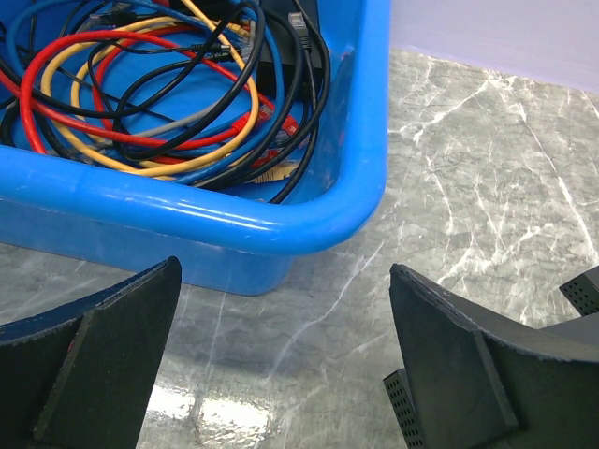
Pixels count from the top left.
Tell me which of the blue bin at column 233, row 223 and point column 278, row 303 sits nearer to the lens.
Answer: the blue bin at column 233, row 223
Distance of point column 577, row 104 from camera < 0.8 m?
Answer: yep
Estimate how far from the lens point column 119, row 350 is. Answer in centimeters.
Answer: 10.0 cm
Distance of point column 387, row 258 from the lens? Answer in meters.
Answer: 0.267 m
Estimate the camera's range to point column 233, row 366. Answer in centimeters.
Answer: 21.2 cm
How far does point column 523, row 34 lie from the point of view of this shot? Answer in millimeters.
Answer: 408 mm
